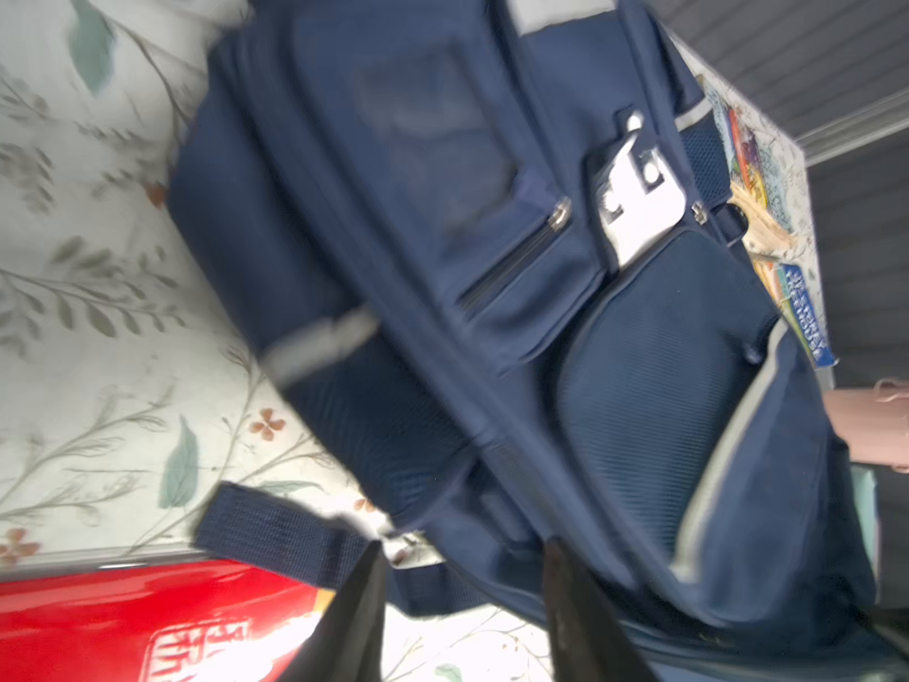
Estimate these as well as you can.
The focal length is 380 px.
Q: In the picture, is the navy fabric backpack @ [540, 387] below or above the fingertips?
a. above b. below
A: a.
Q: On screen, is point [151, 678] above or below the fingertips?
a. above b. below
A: b.
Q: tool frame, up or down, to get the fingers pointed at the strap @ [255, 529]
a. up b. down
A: b.
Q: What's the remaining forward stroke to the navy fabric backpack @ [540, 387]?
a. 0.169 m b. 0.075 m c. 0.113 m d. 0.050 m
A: b.
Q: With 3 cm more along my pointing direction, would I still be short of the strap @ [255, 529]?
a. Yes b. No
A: a.
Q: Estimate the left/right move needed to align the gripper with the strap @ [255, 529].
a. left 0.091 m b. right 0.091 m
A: a.
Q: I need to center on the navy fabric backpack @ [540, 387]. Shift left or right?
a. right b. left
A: a.
